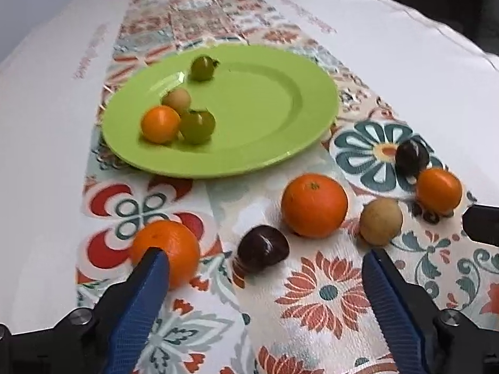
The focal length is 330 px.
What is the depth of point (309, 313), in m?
0.165
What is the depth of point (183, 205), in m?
0.222
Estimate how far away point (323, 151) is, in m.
0.260
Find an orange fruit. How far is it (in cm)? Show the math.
Position in the image: (315, 205)
Opposite edges: (281, 205), (347, 205)
Span in the image = 347 − 281 = 66 px
True span ≈ 4.0 cm
Depth = focal length × true span ÷ span in the image = 330 × 4.0 ÷ 66 = 20.0 cm
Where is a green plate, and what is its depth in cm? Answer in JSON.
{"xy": [273, 102], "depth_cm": 30.5}
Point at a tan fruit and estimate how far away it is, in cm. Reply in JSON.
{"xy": [380, 224], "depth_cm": 18.2}
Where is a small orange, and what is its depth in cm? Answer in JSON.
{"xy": [161, 121], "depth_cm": 24.5}
